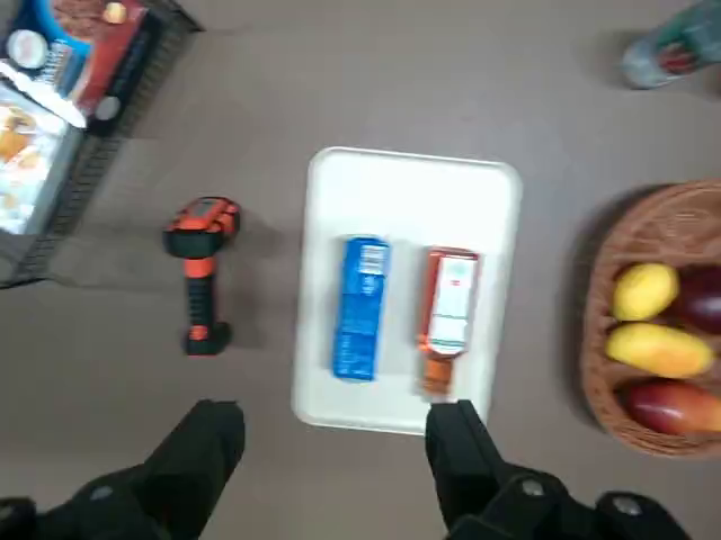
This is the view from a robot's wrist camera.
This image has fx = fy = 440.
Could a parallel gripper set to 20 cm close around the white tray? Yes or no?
no
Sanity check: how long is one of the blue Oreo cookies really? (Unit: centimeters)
approximately 17.9 cm
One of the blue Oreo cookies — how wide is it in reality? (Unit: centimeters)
approximately 5.3 cm
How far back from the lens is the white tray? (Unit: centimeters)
approximately 55.9 cm
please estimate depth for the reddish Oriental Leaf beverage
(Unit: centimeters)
approximately 52.4 cm
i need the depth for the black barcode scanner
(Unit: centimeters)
approximately 50.0 cm
